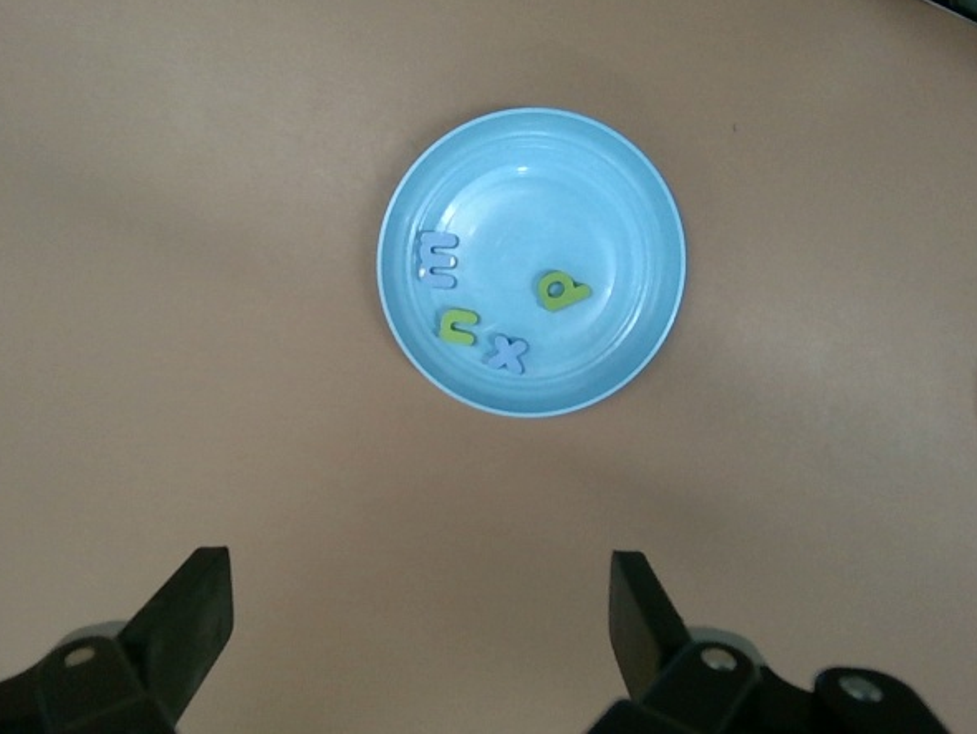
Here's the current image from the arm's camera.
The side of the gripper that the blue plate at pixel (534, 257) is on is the right.
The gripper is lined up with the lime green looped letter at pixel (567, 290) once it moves 8 cm right and 7 cm up.
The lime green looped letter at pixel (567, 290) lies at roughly 43 cm from the camera.
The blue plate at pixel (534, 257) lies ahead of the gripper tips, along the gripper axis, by 28 cm.
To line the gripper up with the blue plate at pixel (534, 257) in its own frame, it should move 6 cm right and 10 cm up.
